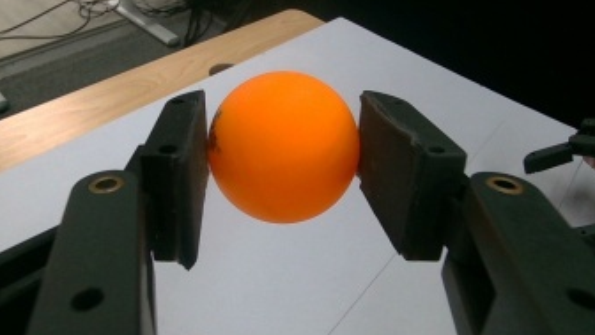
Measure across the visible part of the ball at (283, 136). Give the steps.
Physical span ≈ 4.5 cm
Opposite edges: (283, 71), (283, 222)
Span in the image = 222 - 71 = 151 px
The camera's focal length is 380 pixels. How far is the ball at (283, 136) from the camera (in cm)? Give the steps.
Distance from the camera = focal length · physical span / span in the image = 380 · 4.5 / 151 = 11.3 cm
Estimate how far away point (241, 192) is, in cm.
11.2
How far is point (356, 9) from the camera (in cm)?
142.8
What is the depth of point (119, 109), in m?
0.467
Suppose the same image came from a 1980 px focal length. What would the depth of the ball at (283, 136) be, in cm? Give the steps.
Distance from the camera = focal length · physical span / span in the image = 1980 · 4.5 / 151 = 59.0 cm
